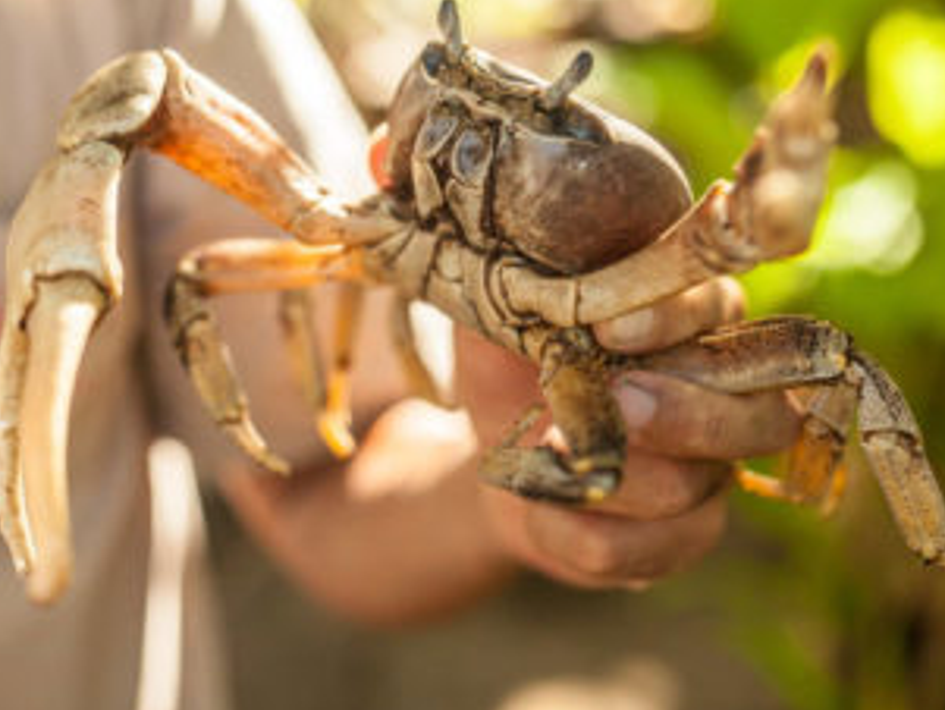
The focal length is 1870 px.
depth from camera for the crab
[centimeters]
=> about 49.9 cm
